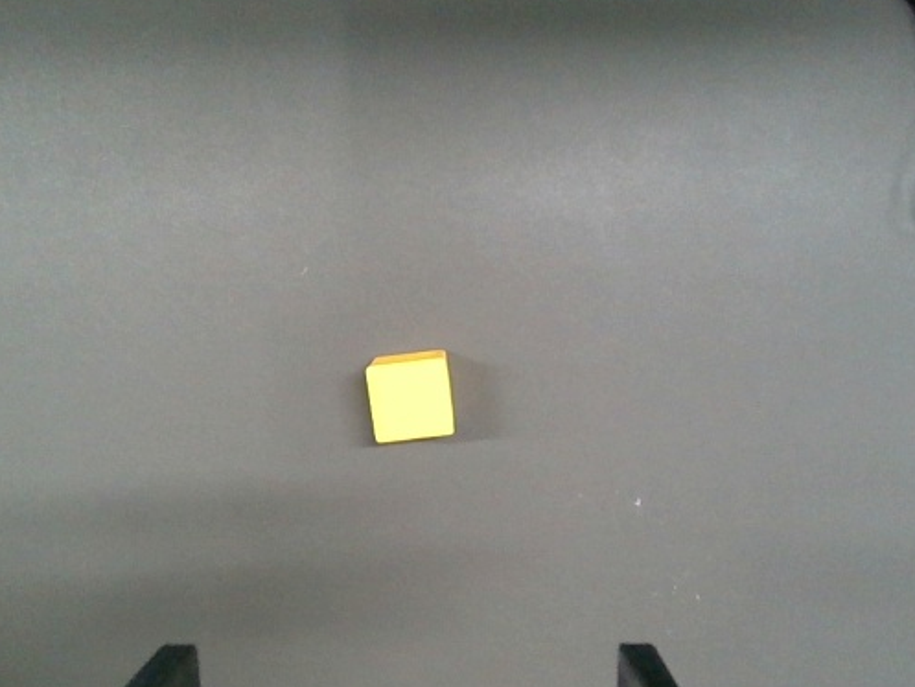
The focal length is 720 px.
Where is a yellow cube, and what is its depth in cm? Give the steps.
Location: (409, 385)
Edge pixels: (405, 355), (415, 439)
Size in the image = √((415 − 405)² + (439 − 355)²) = 85 px
Physical size ≈ 5.3 cm
Distance = focal length × physical size / size in the image = 720 × 5.3 / 85 = 44.9 cm
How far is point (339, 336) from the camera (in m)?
0.49
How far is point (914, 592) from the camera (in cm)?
52.3
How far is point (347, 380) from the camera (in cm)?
49.8
